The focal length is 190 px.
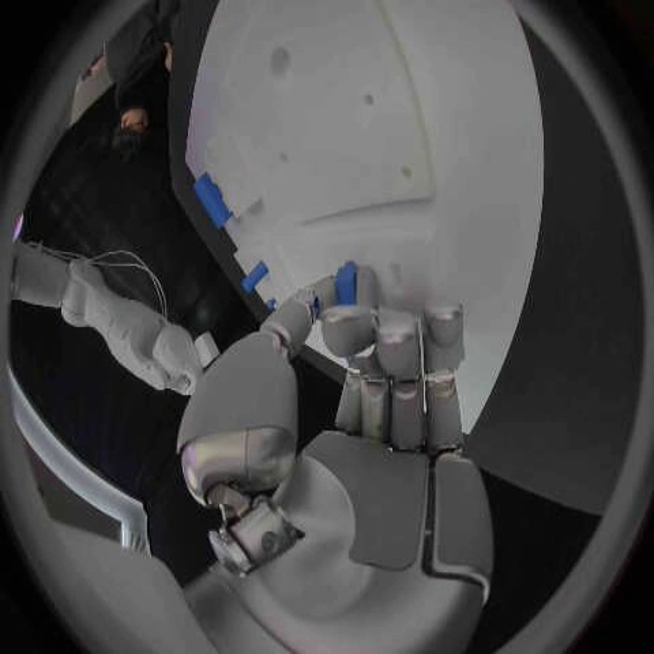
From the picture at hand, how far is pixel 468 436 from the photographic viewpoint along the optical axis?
211mm

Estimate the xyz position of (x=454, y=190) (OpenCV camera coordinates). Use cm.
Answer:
(5.7, -5.1, 6.8)

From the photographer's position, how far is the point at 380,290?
0.446 ft

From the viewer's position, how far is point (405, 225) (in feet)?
0.322

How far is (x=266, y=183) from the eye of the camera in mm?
145

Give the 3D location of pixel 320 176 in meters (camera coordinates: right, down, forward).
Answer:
(-0.007, -0.076, 0.103)

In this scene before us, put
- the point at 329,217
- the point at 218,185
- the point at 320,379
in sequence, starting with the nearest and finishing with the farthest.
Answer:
the point at 329,217
the point at 218,185
the point at 320,379

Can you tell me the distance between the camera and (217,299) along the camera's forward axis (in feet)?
3.697

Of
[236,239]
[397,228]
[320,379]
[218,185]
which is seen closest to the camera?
[397,228]

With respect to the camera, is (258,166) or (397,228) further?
(258,166)

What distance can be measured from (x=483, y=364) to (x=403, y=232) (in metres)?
0.105

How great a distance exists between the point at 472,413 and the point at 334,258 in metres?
0.198

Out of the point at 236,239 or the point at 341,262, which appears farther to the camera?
the point at 236,239

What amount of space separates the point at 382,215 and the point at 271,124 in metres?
0.094

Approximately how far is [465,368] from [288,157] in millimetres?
192

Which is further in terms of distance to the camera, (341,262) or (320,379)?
(320,379)

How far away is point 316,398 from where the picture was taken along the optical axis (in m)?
0.874

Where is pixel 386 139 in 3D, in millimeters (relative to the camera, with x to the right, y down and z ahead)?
(25, -68, 67)

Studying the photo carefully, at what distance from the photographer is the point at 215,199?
18.7cm

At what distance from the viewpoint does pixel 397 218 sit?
99 mm

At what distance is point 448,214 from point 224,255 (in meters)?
0.529

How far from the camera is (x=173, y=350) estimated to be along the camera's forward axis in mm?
264

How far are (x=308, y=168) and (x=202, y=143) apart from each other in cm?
20.8
